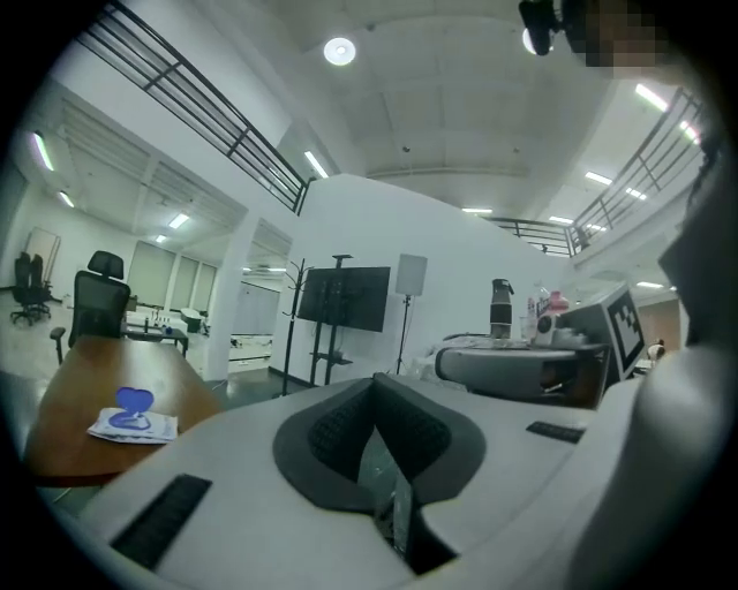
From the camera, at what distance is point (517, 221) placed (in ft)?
10.822

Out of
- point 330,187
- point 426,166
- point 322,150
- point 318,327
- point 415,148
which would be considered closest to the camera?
point 318,327

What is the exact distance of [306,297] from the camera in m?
2.141

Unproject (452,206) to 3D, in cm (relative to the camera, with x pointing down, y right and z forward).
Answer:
(-121.7, 113.5, 219.4)

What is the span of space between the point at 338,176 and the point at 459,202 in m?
5.011

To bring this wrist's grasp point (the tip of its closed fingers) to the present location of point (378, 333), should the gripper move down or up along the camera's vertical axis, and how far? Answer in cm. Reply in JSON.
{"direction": "down", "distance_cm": 44.2}

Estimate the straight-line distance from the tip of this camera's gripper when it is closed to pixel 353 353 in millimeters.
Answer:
2125

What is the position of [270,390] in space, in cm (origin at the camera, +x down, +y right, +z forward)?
(127.2, -132.5, 190.9)

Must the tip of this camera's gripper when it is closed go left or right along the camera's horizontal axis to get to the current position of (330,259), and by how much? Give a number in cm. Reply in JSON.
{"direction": "left", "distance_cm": 62.9}

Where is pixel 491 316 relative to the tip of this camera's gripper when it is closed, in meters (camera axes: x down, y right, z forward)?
(0.045, 0.487, 0.527)

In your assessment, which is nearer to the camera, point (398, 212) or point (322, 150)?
point (398, 212)

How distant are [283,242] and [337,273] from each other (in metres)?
2.394

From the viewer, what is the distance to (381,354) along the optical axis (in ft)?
6.559

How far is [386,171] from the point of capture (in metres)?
5.318

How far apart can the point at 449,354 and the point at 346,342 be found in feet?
7.075

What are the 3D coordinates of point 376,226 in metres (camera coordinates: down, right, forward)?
(-0.963, 0.062, 2.431)

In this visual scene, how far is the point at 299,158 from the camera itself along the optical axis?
13.565ft

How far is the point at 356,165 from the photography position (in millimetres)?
4844

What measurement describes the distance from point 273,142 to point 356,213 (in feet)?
7.090

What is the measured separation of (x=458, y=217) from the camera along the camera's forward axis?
7.038ft

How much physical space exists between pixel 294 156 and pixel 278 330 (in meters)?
4.778

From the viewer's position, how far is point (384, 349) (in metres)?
2.002

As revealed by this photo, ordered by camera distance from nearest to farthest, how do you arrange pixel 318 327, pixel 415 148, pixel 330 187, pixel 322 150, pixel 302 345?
pixel 318 327 < pixel 302 345 < pixel 330 187 < pixel 322 150 < pixel 415 148

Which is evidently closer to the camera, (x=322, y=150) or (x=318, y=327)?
(x=318, y=327)

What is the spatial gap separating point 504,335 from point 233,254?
2.754m

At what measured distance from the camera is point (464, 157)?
13.736 feet
